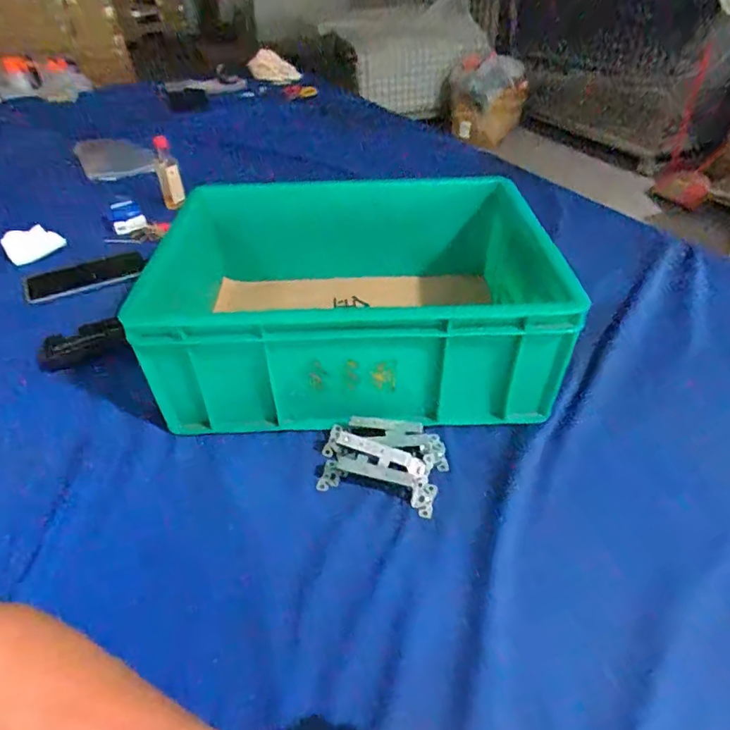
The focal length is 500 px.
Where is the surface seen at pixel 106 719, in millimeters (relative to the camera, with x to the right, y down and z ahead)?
(-141, 193, 274)

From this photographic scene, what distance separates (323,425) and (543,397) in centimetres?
22.1

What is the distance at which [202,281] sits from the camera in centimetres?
69.4

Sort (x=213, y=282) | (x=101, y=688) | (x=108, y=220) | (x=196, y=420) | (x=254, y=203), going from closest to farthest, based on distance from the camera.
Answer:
(x=101, y=688) < (x=196, y=420) < (x=254, y=203) < (x=213, y=282) < (x=108, y=220)

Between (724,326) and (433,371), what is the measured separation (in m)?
0.409

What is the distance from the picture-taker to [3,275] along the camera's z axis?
702 millimetres

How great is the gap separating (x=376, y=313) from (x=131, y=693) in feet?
0.987

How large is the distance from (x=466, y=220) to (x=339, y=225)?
6.61 inches

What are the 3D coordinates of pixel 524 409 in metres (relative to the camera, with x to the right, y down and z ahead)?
(0.159, 0.044, 0.501)

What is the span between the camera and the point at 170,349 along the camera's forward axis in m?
0.431

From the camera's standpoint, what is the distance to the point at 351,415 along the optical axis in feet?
1.625

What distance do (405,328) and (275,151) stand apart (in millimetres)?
787

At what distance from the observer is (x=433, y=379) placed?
0.469m

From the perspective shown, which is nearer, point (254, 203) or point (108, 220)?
point (254, 203)

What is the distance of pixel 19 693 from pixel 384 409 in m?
0.331

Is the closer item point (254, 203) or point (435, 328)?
point (435, 328)

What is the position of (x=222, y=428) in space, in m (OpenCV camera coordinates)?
(-0.144, 0.064, 0.506)

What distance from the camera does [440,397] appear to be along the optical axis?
0.483 meters

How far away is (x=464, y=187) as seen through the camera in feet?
2.068

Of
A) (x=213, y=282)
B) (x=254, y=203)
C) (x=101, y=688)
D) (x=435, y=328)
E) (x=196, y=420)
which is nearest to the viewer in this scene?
(x=101, y=688)

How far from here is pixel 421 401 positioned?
0.487 meters

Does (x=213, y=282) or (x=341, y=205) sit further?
(x=213, y=282)

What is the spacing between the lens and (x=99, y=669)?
29.6 cm
